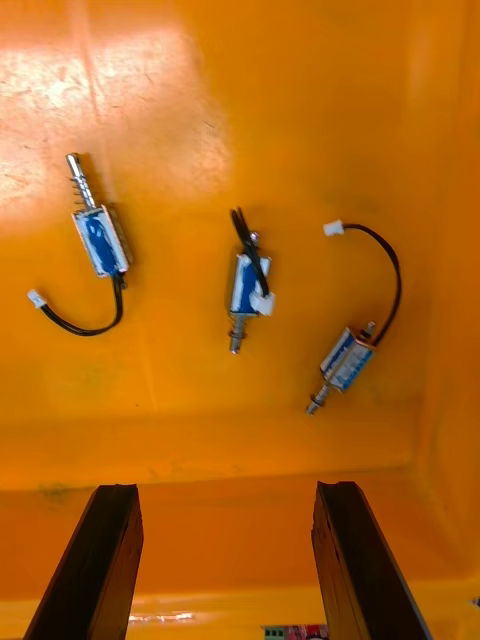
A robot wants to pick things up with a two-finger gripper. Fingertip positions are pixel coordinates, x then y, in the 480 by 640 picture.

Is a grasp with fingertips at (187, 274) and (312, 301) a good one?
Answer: Yes

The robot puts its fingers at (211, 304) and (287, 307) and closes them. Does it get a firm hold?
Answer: Yes

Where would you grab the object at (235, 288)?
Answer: [[207, 282], [294, 284]]

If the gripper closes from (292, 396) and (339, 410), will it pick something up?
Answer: No

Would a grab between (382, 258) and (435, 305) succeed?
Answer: No

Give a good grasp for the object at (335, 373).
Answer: [[323, 326], [379, 363]]

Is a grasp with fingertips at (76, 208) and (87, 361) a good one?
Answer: No

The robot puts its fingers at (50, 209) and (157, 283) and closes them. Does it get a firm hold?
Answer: Yes

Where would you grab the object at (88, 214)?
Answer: [[61, 244], [156, 286]]

